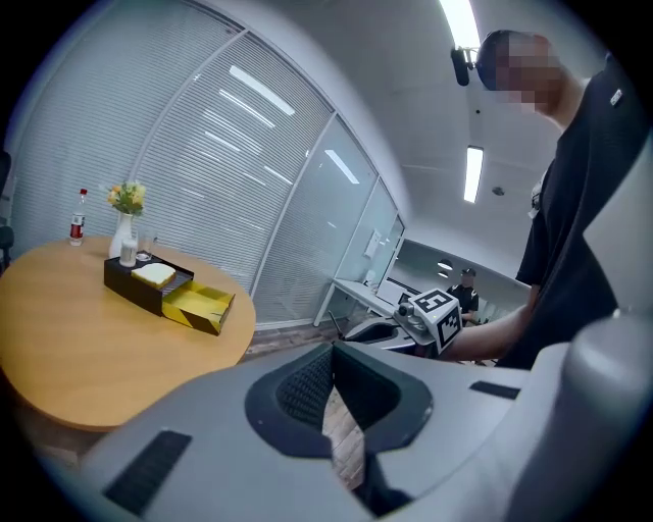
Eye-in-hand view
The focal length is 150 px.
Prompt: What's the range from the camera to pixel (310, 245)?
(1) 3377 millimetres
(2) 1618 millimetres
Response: 2

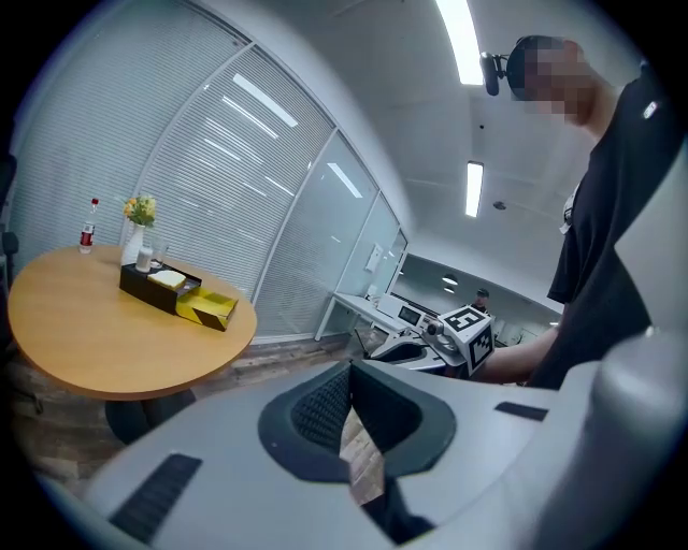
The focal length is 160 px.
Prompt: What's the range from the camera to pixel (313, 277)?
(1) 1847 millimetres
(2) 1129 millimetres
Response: 1

